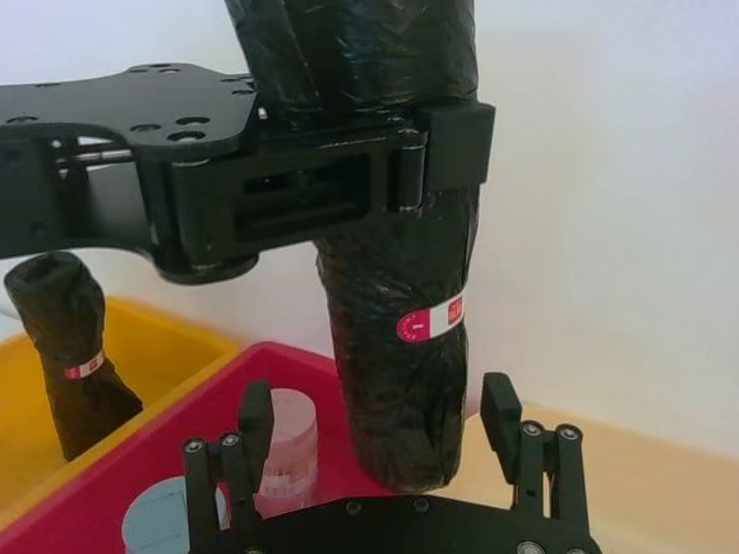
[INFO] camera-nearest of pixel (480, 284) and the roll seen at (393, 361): The roll seen at (393, 361).
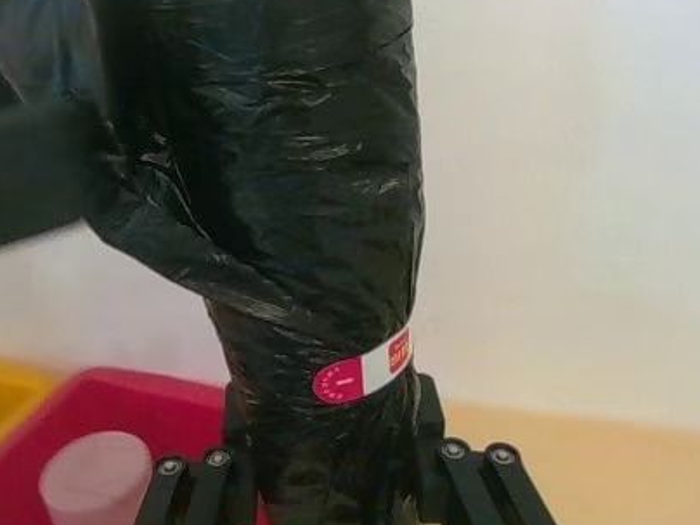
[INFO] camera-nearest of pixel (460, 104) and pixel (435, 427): Pixel (435, 427).
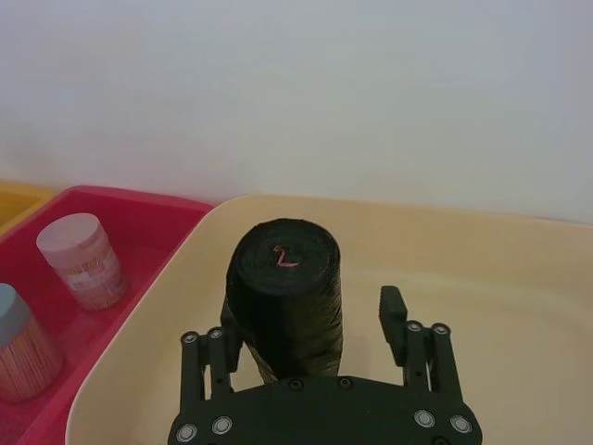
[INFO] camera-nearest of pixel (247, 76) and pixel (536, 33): Pixel (536, 33).
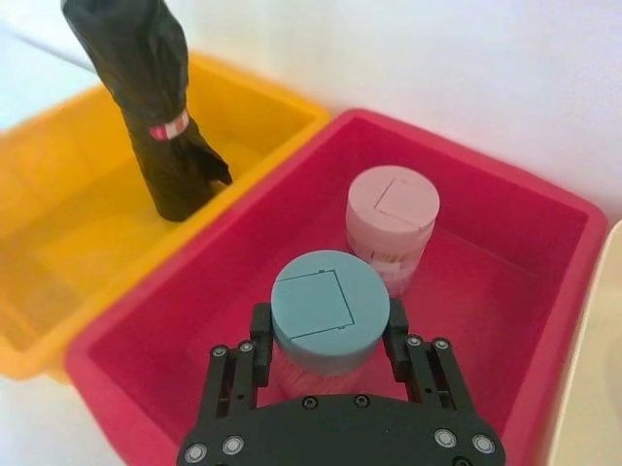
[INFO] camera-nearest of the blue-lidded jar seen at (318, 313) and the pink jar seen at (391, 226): The blue-lidded jar.
